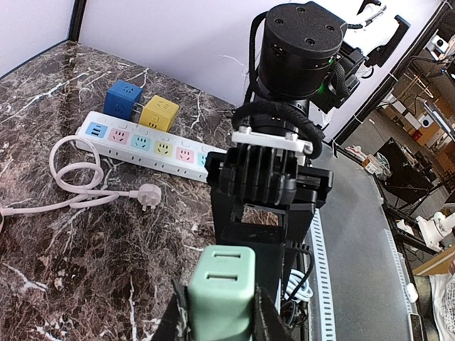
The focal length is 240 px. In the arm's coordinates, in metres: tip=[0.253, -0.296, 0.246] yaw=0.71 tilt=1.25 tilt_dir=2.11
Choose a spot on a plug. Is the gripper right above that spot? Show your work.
Plug: pixel (149, 193)
Spot straight below the gripper: (227, 301)
Error right in the picture ≈ -0.026 m
Error up in the picture ≈ 0.200 m
Picture right, in the arm's axes = (cos(yaw), sin(yaw)) = (cos(0.71), sin(0.71)) = (0.758, 0.652)
Picture up, in the arm's axes = (-sin(yaw), cos(yaw)) = (-0.652, 0.758)
Move = error right × picture right + error up × picture up = -0.026 × (0.758, 0.652) + 0.200 × (-0.652, 0.758) = (-0.150, 0.135) m
New position = tip + move = (0.253, -0.296) + (-0.150, 0.135) = (0.103, -0.161) m
Distance to move = √((-0.150)² + 0.135²) = 0.202 m
Lined up (within 0.02 m)? 0.202 ≥ 0.02, so no
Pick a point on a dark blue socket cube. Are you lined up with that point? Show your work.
Dark blue socket cube: pixel (124, 95)
Spot straight below the gripper: (227, 301)
Error right in the picture ≈ -0.129 m
Error up in the picture ≈ 0.382 m
Picture right, in the arm's axes = (cos(yaw), sin(yaw)) = (cos(0.71), sin(0.71)) = (0.758, 0.652)
Picture up, in the arm's axes = (-sin(yaw), cos(yaw)) = (-0.652, 0.758)
Move = error right × picture right + error up × picture up = -0.129 × (0.758, 0.652) + 0.382 × (-0.652, 0.758) = (-0.347, 0.205) m
New position = tip + move = (0.253, -0.296) + (-0.347, 0.205) = (-0.094, -0.091) m
Distance to move = √((-0.347)² + 0.205²) = 0.403 m
Lined up (within 0.02 m)? 0.403 ≥ 0.02, so no
